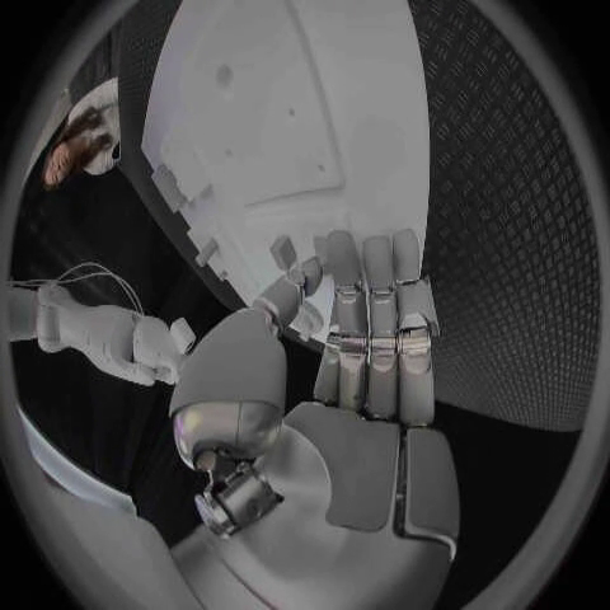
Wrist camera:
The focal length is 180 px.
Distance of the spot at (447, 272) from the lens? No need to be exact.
Around 10 centimeters.
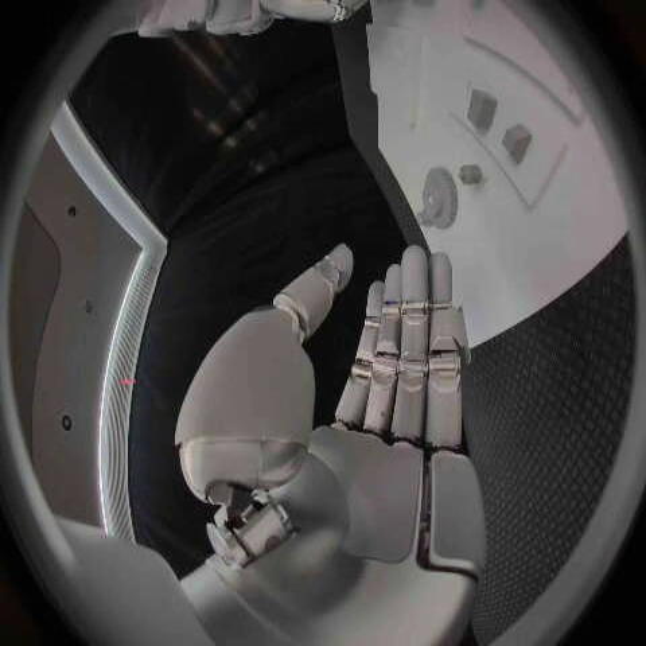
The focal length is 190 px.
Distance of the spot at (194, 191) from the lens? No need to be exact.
Around 118 centimeters.
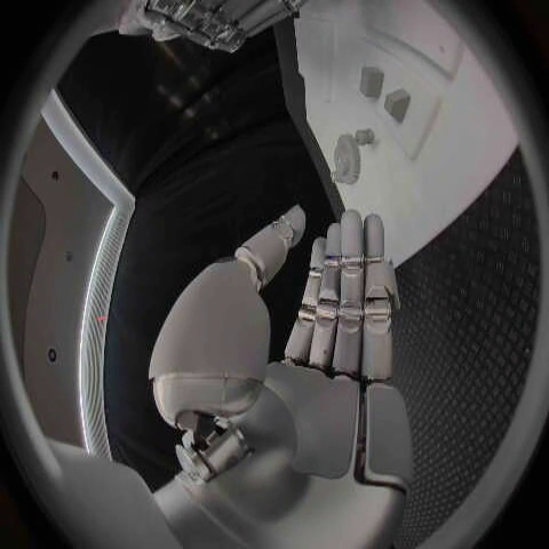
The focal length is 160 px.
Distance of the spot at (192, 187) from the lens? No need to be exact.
Around 115 centimeters.
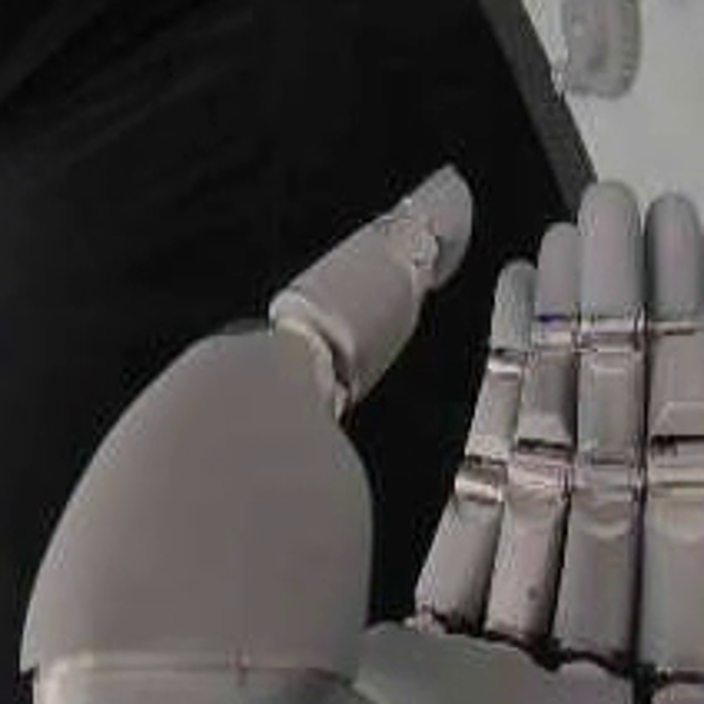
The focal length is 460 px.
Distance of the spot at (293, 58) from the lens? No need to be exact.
Around 109 centimeters.
